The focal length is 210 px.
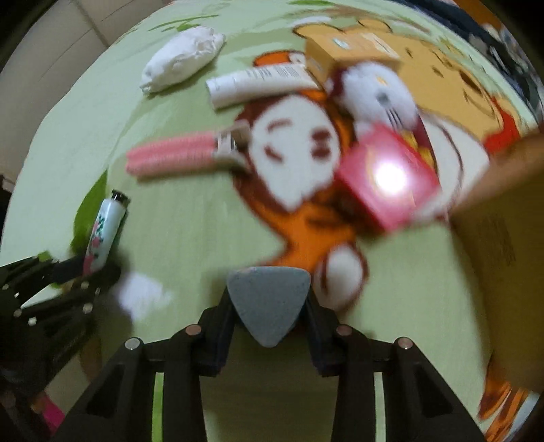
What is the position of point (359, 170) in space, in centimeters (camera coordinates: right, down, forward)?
(4.9, -3.4, 10.0)

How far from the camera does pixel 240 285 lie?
10.0cm

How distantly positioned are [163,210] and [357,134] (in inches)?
5.92

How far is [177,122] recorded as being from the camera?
158 millimetres

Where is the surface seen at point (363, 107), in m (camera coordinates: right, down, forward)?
(0.064, -0.085, 0.110)

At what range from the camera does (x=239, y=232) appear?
0.441 ft

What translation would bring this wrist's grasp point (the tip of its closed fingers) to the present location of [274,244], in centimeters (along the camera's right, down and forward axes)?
(0.3, -3.1, 0.1)

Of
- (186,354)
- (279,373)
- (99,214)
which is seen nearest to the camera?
(186,354)

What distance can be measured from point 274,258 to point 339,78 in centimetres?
14.3

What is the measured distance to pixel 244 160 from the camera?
138 mm

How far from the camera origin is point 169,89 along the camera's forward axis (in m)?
0.168

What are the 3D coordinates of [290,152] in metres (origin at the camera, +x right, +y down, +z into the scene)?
(0.017, -0.061, 0.145)

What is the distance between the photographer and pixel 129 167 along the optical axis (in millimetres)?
138

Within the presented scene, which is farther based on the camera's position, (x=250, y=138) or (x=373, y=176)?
(x=250, y=138)

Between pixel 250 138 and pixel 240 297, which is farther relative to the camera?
pixel 250 138

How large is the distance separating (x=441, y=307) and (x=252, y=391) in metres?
0.147

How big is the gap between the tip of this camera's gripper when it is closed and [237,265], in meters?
0.027

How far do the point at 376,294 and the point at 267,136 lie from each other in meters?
0.137

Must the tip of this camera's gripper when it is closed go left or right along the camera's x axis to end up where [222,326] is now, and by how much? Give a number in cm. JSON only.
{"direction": "left", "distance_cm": 2.0}

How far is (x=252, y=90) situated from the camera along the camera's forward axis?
0.469ft

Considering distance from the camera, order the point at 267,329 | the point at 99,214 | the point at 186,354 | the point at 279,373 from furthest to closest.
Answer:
the point at 99,214, the point at 279,373, the point at 267,329, the point at 186,354

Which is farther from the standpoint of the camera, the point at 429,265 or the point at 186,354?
the point at 429,265

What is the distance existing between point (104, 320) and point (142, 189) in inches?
4.81

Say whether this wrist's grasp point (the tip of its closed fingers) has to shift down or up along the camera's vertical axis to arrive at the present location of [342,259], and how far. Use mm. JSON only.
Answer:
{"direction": "up", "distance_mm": 21}

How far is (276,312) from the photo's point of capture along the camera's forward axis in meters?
0.091

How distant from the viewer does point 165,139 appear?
0.156m

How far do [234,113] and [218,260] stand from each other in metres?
0.122
